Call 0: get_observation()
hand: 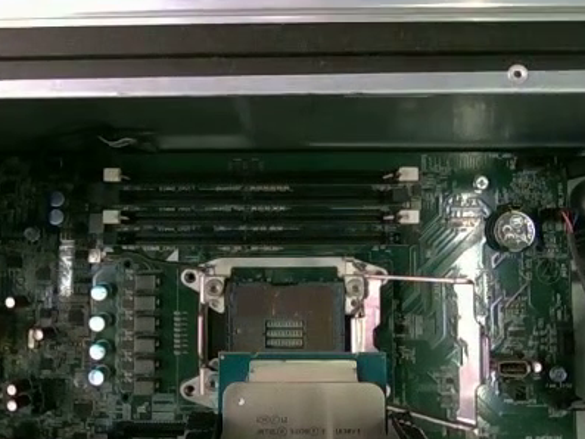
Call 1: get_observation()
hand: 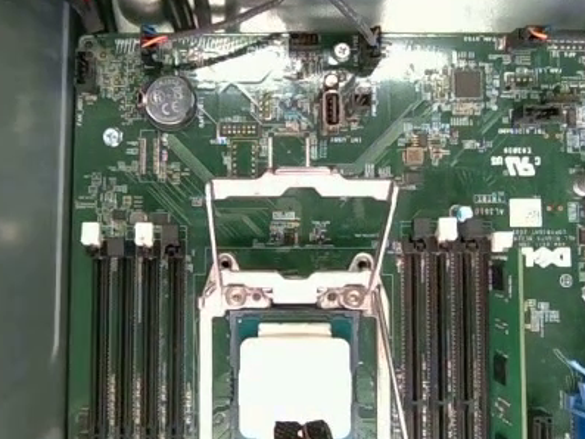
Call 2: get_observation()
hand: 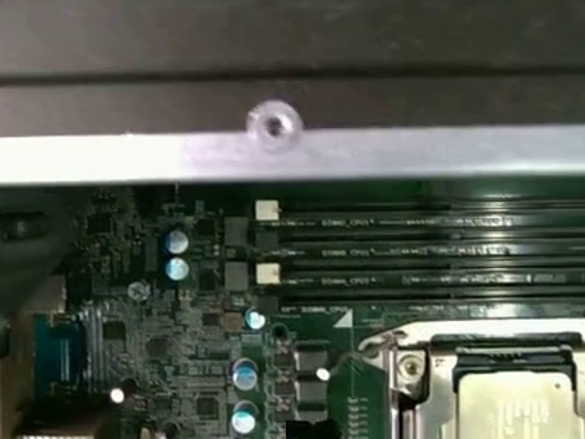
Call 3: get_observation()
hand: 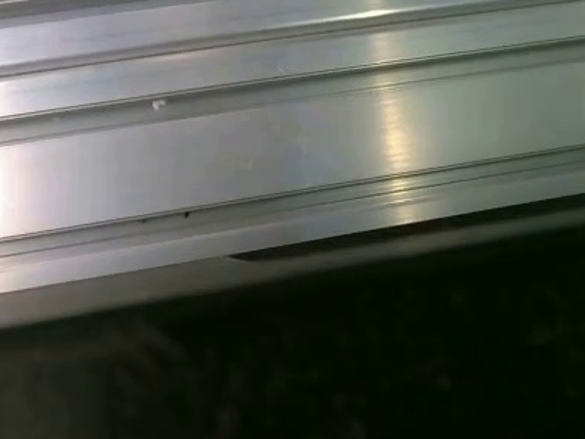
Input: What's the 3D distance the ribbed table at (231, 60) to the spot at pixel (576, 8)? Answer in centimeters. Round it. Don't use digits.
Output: thirteen centimetres
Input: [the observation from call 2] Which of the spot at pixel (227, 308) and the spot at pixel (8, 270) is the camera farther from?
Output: the spot at pixel (227, 308)
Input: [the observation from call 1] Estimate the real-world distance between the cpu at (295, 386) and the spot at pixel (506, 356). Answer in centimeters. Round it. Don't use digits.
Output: eight centimetres
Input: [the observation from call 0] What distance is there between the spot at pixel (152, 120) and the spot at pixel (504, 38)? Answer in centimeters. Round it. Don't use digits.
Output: fifteen centimetres
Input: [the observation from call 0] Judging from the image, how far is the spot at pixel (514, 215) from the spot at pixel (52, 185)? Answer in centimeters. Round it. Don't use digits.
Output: twenty-three centimetres
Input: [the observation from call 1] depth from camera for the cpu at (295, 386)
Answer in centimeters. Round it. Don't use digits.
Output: twenty-three centimetres
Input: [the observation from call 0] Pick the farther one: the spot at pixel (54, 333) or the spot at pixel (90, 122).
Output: the spot at pixel (54, 333)
